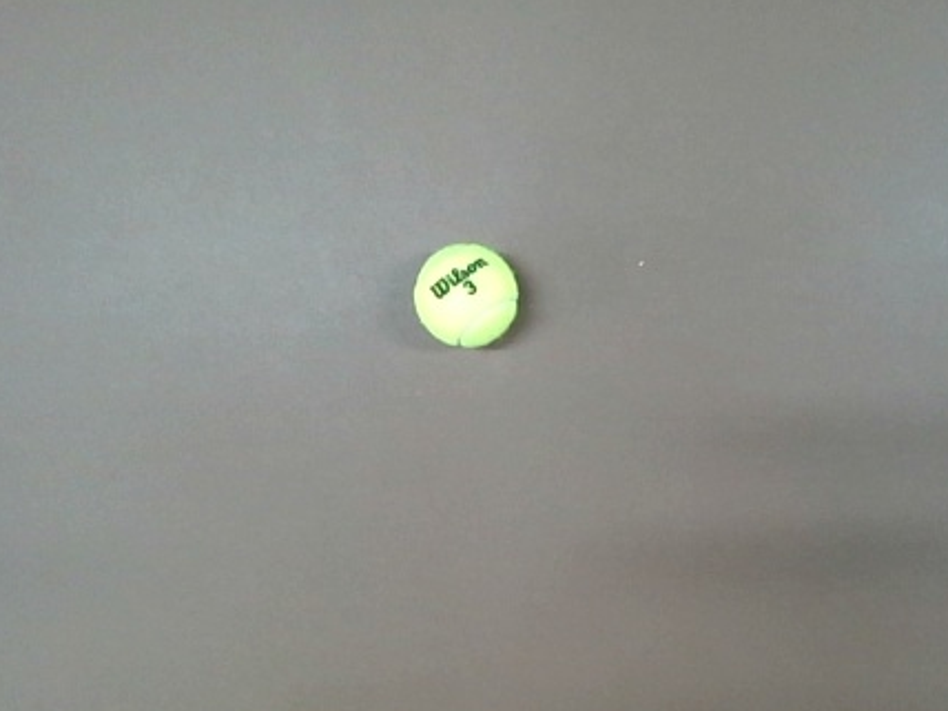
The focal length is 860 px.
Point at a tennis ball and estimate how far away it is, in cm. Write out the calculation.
Location: (468, 291)
Opposite edges: (415, 295), (517, 295)
Size in pixels = 517 - 415 = 102 px
Real size: about 6.6 cm
Depth = focal length * real size / size in pixels = 860 * 6.6 / 102 = 55.6 cm
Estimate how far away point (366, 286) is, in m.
0.61
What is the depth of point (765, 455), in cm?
62.3
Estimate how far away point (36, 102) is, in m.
0.59
